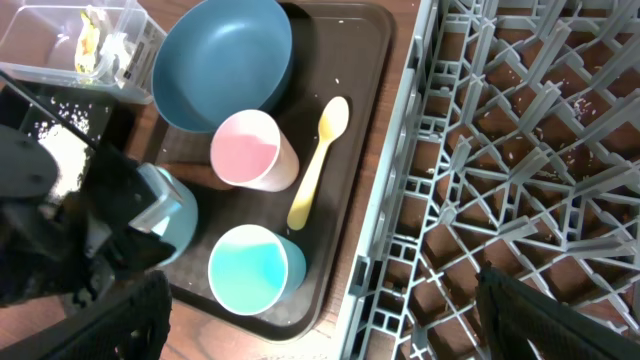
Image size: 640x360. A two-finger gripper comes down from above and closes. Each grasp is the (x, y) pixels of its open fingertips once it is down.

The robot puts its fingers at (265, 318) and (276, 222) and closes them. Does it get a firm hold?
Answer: Yes

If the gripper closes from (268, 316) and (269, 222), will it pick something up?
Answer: Yes

